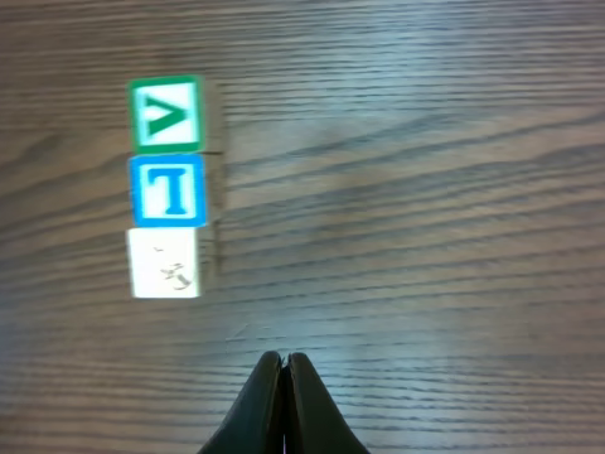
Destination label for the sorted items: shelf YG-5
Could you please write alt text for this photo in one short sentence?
Three small blocks sit in a row on a dark wood-grain surface, with a black gripper at the bottom edge.

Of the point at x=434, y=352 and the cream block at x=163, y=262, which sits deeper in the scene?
the point at x=434, y=352

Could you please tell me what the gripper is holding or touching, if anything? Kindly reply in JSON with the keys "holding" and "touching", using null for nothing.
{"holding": null, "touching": null}

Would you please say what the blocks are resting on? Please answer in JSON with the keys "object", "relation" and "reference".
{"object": "blocks", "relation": "on", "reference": "dark wood-grain surface"}

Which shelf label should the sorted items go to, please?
Shelf YG-5

